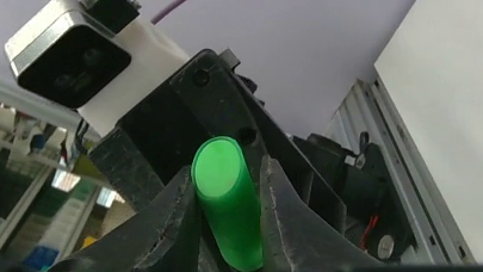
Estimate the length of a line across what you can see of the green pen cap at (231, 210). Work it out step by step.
Physical span ≈ 4.3 cm
Edge pixels: (208, 141), (252, 269)
Span in pixels = √((252 - 208)² + (269 - 141)²) = 135 px
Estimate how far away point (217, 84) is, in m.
0.201
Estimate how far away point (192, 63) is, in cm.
20.1
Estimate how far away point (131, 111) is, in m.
0.211
